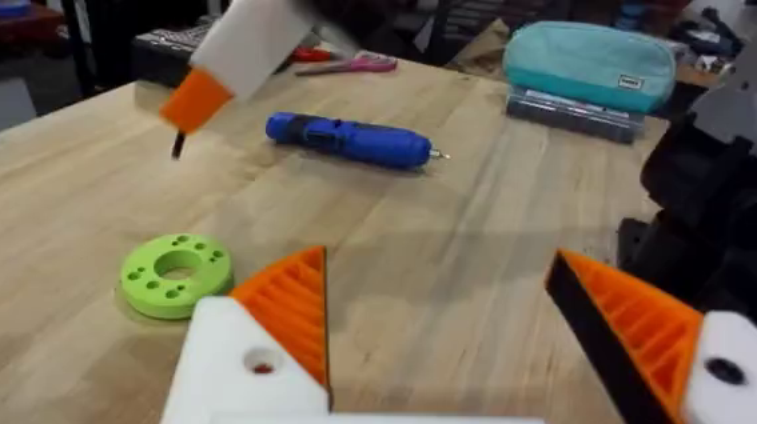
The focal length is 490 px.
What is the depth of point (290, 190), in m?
0.543
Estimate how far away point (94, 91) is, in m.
2.629
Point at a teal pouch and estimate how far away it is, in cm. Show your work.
Location: (601, 66)
Edges: (582, 100), (598, 26)
Apparent size = √((598 − 582)² + (100 − 26)²) = 76 px
Real size ≈ 11.4 cm
Distance = focal length × real size ÷ apparent size = 490 × 11.4 ÷ 76 = 73.5 cm
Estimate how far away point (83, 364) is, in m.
0.339
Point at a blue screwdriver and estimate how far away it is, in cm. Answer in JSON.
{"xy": [390, 147], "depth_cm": 57.5}
